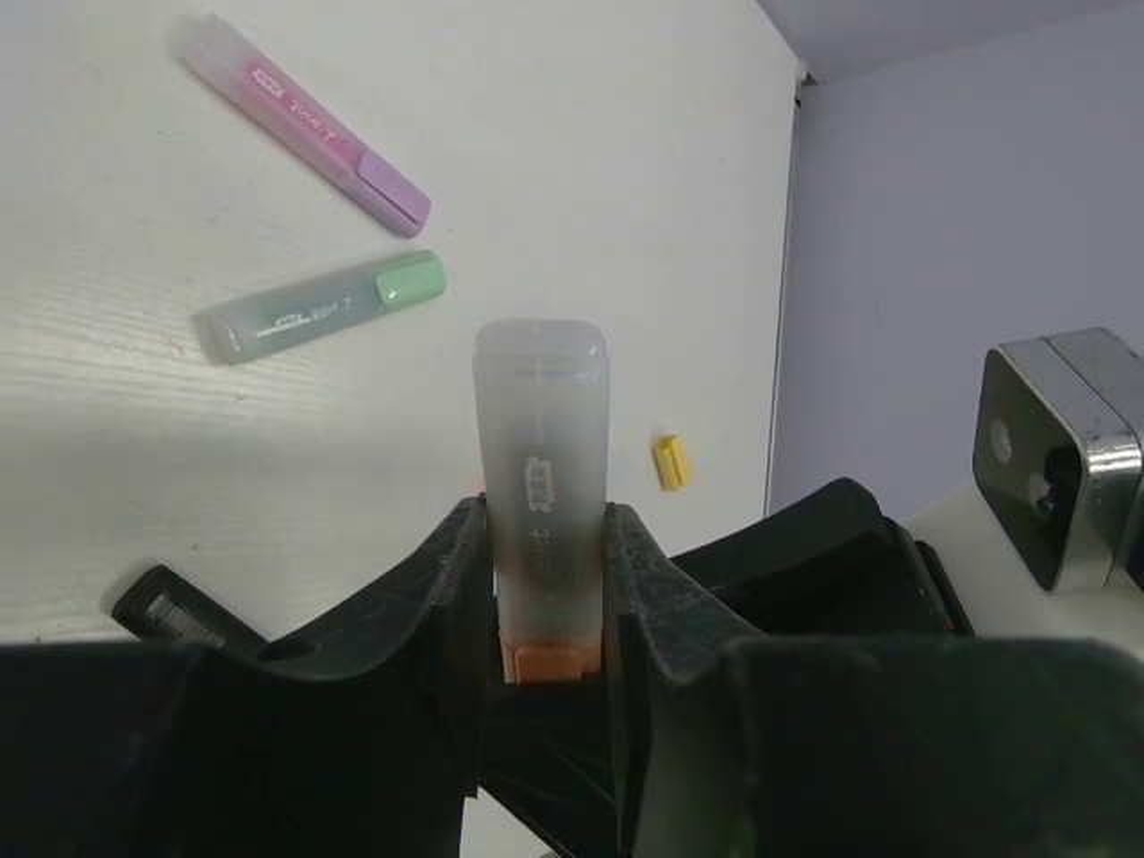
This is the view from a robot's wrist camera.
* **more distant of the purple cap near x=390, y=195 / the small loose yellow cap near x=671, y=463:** the small loose yellow cap
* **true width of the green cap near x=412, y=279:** 0.9 inches
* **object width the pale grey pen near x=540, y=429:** 0.9 inches
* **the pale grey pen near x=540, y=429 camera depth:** 4.7 inches
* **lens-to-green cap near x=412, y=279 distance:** 13.1 inches
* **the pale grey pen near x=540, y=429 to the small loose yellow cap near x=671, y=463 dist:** 16.4 inches
